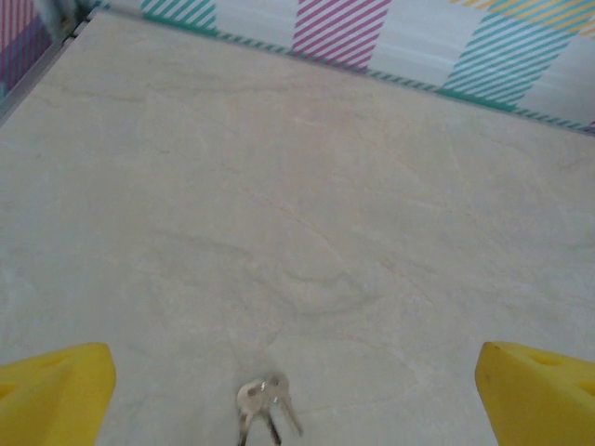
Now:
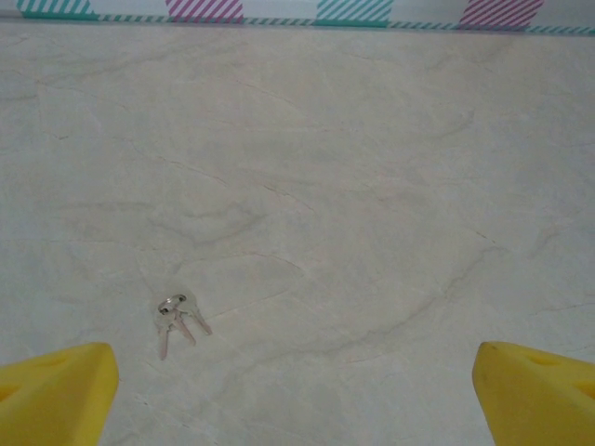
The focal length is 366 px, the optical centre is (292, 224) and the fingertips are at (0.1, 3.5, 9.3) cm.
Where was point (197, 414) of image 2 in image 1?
out of view
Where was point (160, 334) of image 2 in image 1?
[241, 422]
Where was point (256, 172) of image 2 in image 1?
[371, 242]
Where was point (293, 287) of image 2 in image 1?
[404, 395]
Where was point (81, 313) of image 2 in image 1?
[150, 370]
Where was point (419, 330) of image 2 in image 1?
out of view
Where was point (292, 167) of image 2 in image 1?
[411, 246]
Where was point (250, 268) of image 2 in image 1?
[355, 359]
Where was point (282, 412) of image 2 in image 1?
out of view
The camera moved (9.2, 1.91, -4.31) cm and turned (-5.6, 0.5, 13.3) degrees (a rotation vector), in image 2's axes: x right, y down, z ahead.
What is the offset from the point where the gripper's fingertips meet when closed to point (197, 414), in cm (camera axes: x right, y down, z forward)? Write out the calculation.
Match in image 1: out of view, so can't triangulate
Estimated depth ≈ 25.2 cm
Right of the camera ≈ -6.6 cm
Down from the camera ≈ 13.3 cm
Offset = (right, down, depth) - fingertips = (-6.6, 13.3, 25.2) - (0.1, 3.5, 9.3) = (-6.7, 9.8, 15.9) cm
Between the fingers? no
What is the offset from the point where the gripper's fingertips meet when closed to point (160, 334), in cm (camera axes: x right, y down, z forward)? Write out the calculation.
Match in image 1: (241, 422)
Lens distortion: small
With the camera's turn undone = (241, 422) rotated by (5.6, -0.5, -13.3) degrees = (281, 385)
Disparity in x = 281 - 160 = 121 px
Pixels from centre = 281 - 292 = -11 px
Depth = (focal length * move right - pixels from centre * move ahead) / disparity = (366 * 9.2 - (-11) * (-4.31)) / 121 = (3367.2 - 47.41) / 121 = 3319.79 / 121 = 27.4 cm
Right of the camera = (x - centre x) * depth / focal length = (160 - 292) * 27.4 / 366 = -9.9 cm
Down from the camera = (y - centre y) * depth / focal length = (334 - 224) * 27.4 / 366 = 8.2 cm
Offset = (right, down, depth) - fingertips = (-9.9, 8.2, 27.4) - (0.1, 3.5, 9.3) = (-10.0, 4.7, 18.1) cm
Between the fingers? no
